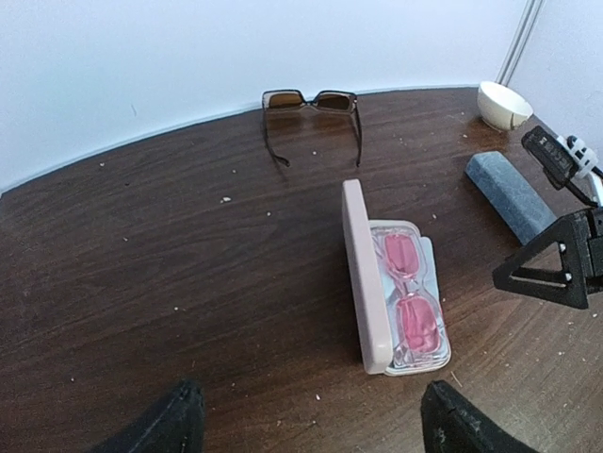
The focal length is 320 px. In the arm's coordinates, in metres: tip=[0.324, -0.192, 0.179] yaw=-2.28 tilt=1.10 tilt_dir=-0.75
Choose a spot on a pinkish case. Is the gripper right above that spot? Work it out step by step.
Pinkish case: pixel (367, 255)
Going straight down, the gripper lands at: (296, 430)
Offset right in the image ≈ 0.046 m
Offset up in the image ≈ 0.116 m
Image right, in the arm's axes = (cos(yaw), sin(yaw)) = (cos(-2.28), sin(-2.28)) = (-0.651, -0.759)
Image up, in the arm's axes = (-sin(yaw), cos(yaw)) = (0.759, -0.651)
Move = offset right × image right + offset up × image up = 0.046 × (-0.651, -0.759) + 0.116 × (0.759, -0.651) = (0.058, -0.110) m
Target = tip + move = (0.324, -0.192) + (0.058, -0.110) = (0.382, -0.302) m
Distance to move = √(0.058² + (-0.110)²) = 0.124 m
Lined up (within 0.02 m)? 0.124 ≥ 0.02, so no
